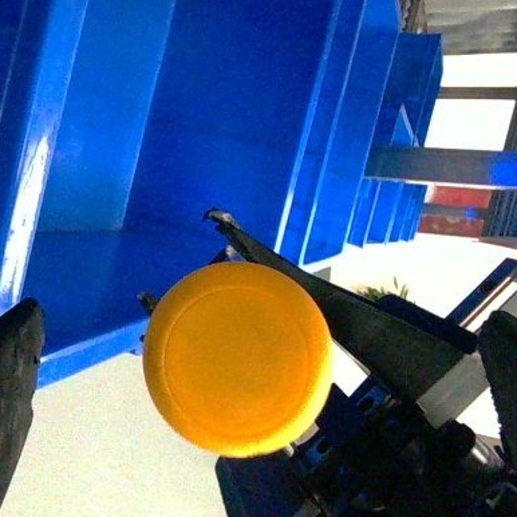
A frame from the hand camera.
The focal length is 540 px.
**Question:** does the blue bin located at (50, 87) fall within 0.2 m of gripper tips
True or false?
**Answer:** True

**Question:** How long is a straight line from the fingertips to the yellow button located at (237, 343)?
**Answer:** 1.0 cm

